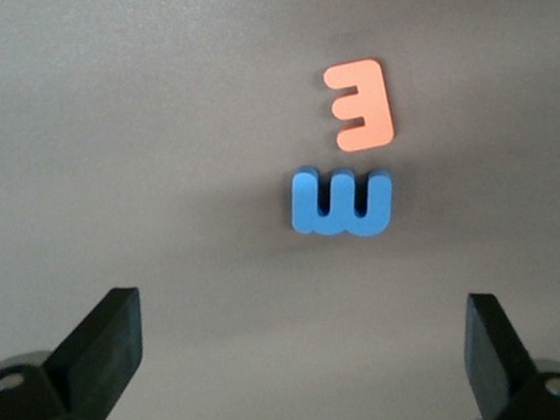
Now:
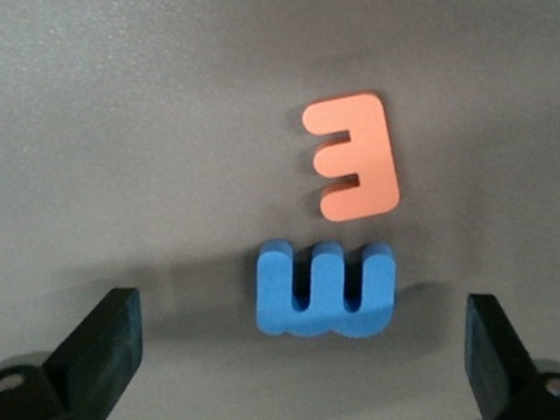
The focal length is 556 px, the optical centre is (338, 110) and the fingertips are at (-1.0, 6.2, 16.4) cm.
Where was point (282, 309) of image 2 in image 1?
[311, 215]
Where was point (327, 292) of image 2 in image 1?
[342, 204]
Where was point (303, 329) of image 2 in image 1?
[326, 229]
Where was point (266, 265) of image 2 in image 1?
[298, 184]
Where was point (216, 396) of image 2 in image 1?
[264, 279]
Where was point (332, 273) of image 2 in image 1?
[345, 190]
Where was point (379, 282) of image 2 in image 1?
[379, 196]
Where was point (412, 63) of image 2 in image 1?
[403, 37]
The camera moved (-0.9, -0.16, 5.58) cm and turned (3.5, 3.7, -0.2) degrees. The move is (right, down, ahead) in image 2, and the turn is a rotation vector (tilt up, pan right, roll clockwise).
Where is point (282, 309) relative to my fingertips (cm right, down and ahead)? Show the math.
Match in image 1: (311, 215)
Lens distortion: small
Corrected for the turn = (311, 215) rotated by (-3.5, -3.7, 0.2) degrees = (274, 251)
Disparity in y = 251 - 309 = -58 px
Pixels from centre = 251 - 110 = 141 px
Depth = (focal length * move down - pixels from centre * move ahead) / disparity = (556 * (-0.16) - 141 * 5.58) / (-58) = (-88.96 - 786.78) / (-58) = -875.74 / (-58) = 15.1 cm
Right of the camera = (x - centre x) * depth / focal length = (282 - 338) * 15.1 / 556 = -1.5 cm
Down from the camera = (y - centre y) * depth / focal length = (309 - 110) * 15.1 / 556 = 5.4 cm
Offset = (right, down, depth) - fingertips = (-1.5, 5.4, 15.1) - (-1.0, 6.2, 16.4) = (-0.5, -0.8, -1.3) cm
Would the fingertips close on that exact spot? yes
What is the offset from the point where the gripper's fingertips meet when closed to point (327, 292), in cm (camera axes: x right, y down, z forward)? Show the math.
Match in image 1: (342, 204)
Lens distortion: small
Corrected for the turn = (342, 204) rotated by (-3.5, -3.7, 0.2) degrees = (305, 239)
Disparity in y = 239 - 292 = -53 px
Pixels from centre = 239 - 110 = 129 px
Depth = (focal length * move down - pixels from centre * move ahead) / disparity = (556 * (-0.16) - 129 * 5.58) / (-53) = (-88.96 - 719.82) / (-53) = -808.78 / (-53) = 15.3 cm
Right of the camera = (x - centre x) * depth / focal length = (327 - 338) * 15.3 / 556 = -0.3 cm
Down from the camera = (y - centre y) * depth / focal length = (292 - 110) * 15.3 / 556 = 5.0 cm
Offset = (right, down, depth) - fingertips = (-0.3, 5.0, 15.3) - (-1.0, 6.2, 16.4) = (0.7, -1.2, -1.1) cm
Would the fingertips close on that exact spot? maybe
